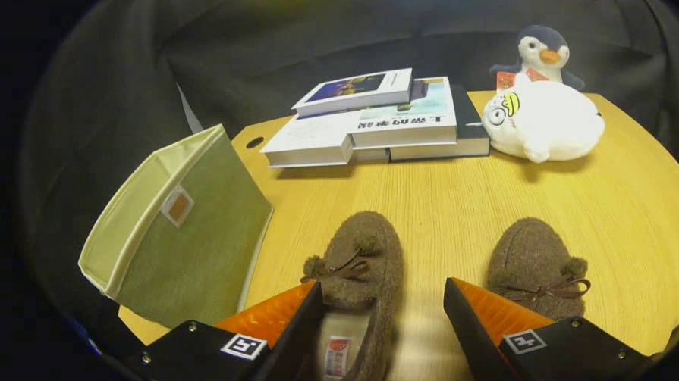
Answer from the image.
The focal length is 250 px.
### Please identify which of point 227,286 and the green storage box seen at 183,232 is nearest the camera.
The green storage box seen at 183,232

### Find the distance between point 439,151 and the camera.
Roughly 13.8 inches

### Distance of point 397,151 from camera < 8.7 inches?
No

### I'm checking: point 336,208 further than 23 inches from the camera?
No

### How far is point 221,110 from me, looking through this camera?
Roughly 32.9 inches

### What depth would a depth sensor at the camera report for point 563,102?
Roughly 8.6 inches

### Camera-to-point 538,129 range?
Roughly 9.4 inches

